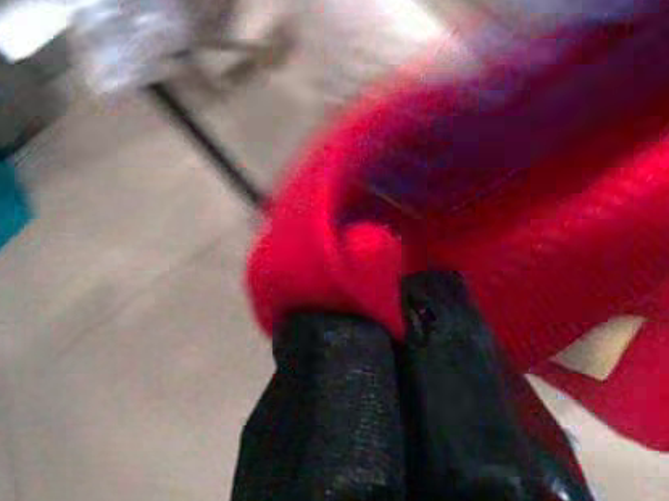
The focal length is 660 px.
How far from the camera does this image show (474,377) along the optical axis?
0.218 feet

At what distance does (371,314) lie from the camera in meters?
0.071

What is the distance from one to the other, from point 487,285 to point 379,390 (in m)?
0.032

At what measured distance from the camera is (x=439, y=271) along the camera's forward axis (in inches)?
3.18

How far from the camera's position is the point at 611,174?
0.289ft

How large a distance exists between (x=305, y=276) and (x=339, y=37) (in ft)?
1.321

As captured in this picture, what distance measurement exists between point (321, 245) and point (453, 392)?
2.1 cm

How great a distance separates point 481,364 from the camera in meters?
0.068

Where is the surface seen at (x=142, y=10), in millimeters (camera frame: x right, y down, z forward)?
(-119, -149, 405)

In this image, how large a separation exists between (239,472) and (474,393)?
0.97 inches

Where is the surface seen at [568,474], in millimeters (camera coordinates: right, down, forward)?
(23, 22, 64)

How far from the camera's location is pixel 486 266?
0.090 m

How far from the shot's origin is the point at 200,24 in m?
0.476

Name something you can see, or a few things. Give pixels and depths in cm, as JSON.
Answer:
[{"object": "red shirt", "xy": [648, 227], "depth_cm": 8.7}]

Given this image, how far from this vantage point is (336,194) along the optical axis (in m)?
0.079
